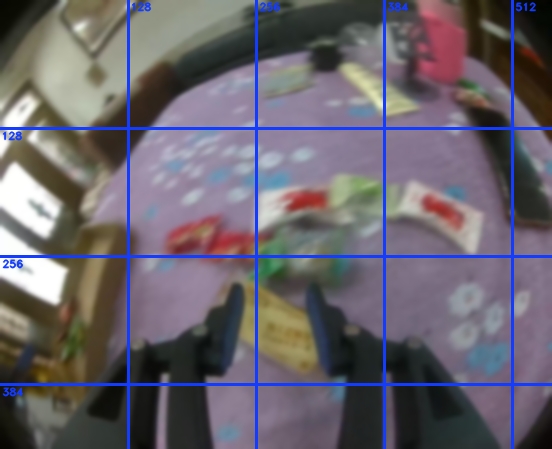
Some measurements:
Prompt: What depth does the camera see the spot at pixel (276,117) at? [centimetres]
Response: 25.4

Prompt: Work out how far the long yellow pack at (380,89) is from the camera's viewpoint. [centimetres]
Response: 19.2

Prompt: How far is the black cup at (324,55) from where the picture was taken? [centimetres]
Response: 25.9

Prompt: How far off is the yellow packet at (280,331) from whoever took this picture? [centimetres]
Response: 12.1

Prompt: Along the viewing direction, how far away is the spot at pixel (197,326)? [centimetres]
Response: 7.9

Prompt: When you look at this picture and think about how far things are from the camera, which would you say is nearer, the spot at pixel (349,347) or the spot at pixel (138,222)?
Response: spot at pixel (349,347)

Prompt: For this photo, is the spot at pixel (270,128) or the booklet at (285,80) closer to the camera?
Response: spot at pixel (270,128)

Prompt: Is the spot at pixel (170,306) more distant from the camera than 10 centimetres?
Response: Yes

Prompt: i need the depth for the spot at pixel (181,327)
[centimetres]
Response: 16.6

